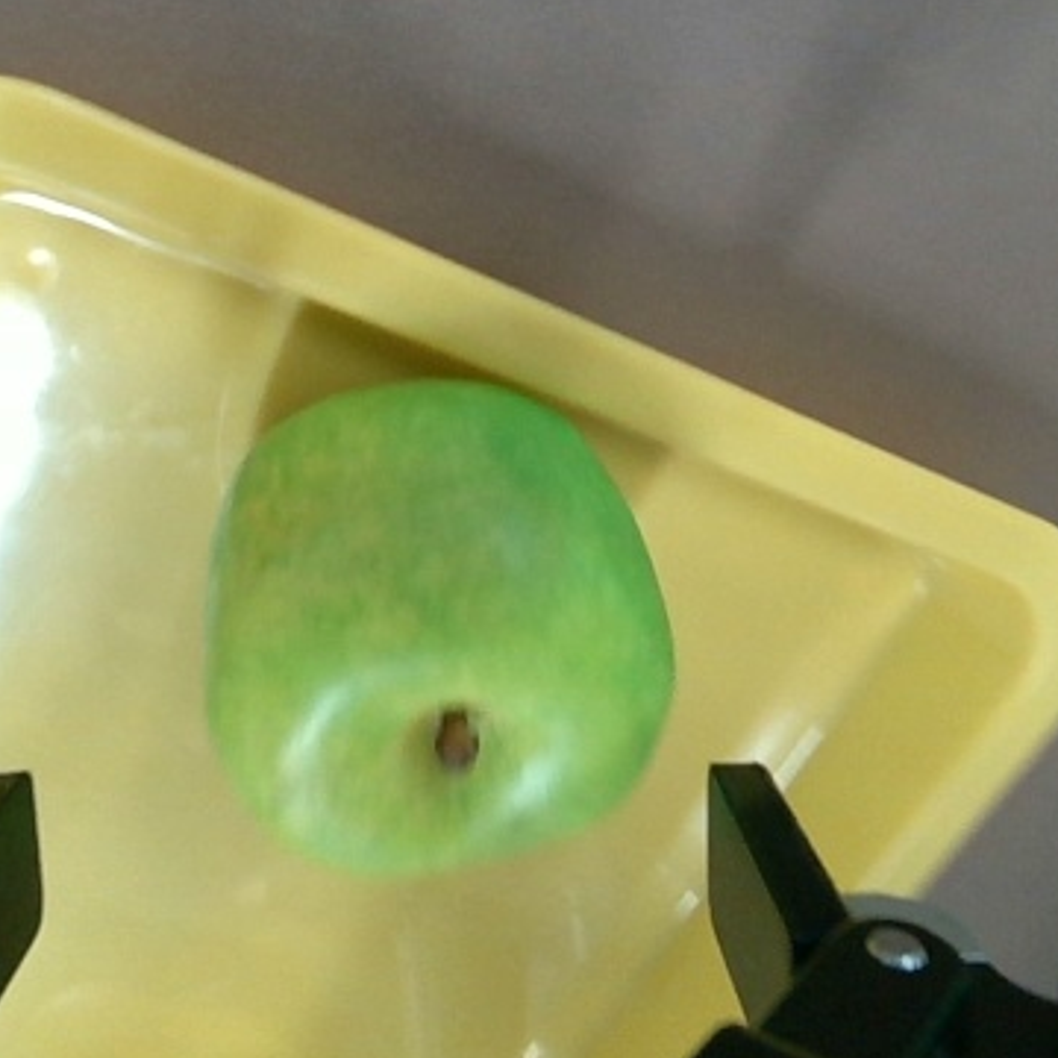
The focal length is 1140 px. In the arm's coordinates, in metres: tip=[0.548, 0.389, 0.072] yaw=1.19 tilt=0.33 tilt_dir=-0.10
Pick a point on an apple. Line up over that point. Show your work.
Apple: at (439, 636)
Spot straight below the gripper: (372, 743)
Error right in the image ≈ 0.011 m
Error up in the image ≈ 0.017 m
Image right, in the arm's axes = (cos(yaw), sin(yaw)) = (cos(1.19), sin(1.19)) = (0.372, 0.928)
Image up, in the arm's axes = (-sin(yaw), cos(yaw)) = (-0.928, 0.372)
Move = error right × image right + error up × image up = 0.011 × (0.372, 0.928) + 0.017 × (-0.928, 0.372) = (-0.012, 0.017) m
Goal = tip + move = (0.548, 0.389) + (-0.012, 0.017) = (0.536, 0.406) m
Length of the move = √((-0.012)² + 0.017²) = 0.021 m
Lined up already (within 0.02 m)? 0.021 ≥ 0.02, so no
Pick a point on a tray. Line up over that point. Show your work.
Tray: at (10, 327)
Spot straight below the gripper: (372, 743)
Error right in the image ≈ -0.059 m
Error up in the image ≈ 0.046 m
Image right, in the arm's axes = (cos(yaw), sin(yaw)) = (cos(1.19), sin(1.19)) = (0.372, 0.928)
Image up, in the arm's axes = (-sin(yaw), cos(yaw)) = (-0.928, 0.372)
Move = error right × image right + error up × image up = -0.059 × (0.372, 0.928) + 0.046 × (-0.928, 0.372) = (-0.065, -0.038) m
Goal = tip + move = (0.548, 0.389) + (-0.065, -0.038) = (0.483, 0.351) m
Length of the move = √((-0.065)² + (-0.038)²) = 0.075 m
Lined up already (within 0.02 m)? 0.075 ≥ 0.02, so no
